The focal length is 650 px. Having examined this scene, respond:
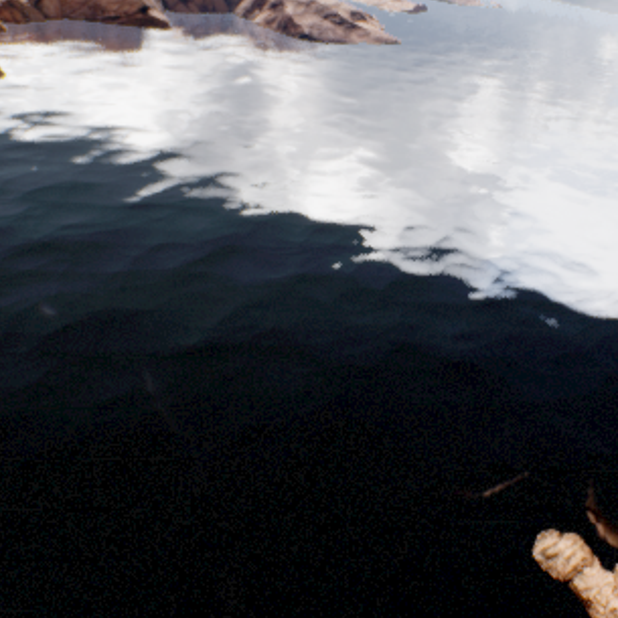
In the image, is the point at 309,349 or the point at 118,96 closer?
the point at 309,349

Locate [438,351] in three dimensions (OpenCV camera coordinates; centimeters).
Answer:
(797, 257, 3919)

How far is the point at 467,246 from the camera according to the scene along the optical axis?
52.7 metres

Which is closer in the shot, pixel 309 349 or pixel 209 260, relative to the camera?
pixel 309 349

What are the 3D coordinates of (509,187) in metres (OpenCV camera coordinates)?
(21.63, -13.14, 66.69)

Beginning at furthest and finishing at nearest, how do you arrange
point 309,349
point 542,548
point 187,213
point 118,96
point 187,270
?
point 118,96, point 187,213, point 187,270, point 309,349, point 542,548

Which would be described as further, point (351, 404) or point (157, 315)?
point (157, 315)

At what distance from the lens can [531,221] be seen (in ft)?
193

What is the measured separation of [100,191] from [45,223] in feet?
22.7

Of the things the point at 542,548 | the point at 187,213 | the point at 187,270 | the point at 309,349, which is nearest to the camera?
the point at 542,548

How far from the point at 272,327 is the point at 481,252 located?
20779 millimetres

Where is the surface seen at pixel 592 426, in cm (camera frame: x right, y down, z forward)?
(1558, 652, 3412)

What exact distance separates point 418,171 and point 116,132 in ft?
99.7

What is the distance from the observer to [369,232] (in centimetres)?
5335

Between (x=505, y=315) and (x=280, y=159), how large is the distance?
3216 cm

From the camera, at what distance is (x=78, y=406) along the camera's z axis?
1321 inches

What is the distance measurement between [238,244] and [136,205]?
9.57 m

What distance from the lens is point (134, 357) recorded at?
37021 millimetres

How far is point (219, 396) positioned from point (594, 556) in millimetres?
19207

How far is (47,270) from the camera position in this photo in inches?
1732

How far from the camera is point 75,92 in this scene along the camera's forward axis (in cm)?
7842

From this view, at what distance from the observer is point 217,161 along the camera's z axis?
6399 centimetres

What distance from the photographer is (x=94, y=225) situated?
4981 centimetres
